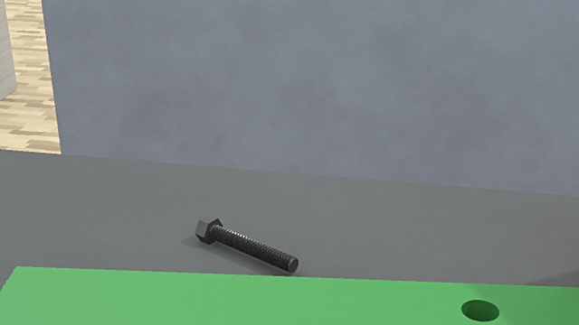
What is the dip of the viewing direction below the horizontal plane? 26 degrees
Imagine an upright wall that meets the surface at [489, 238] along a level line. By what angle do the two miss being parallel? 90 degrees
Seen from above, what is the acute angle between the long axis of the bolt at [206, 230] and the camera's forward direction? 51 degrees
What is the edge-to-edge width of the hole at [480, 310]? 10 millimeters
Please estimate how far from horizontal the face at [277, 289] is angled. 0 degrees
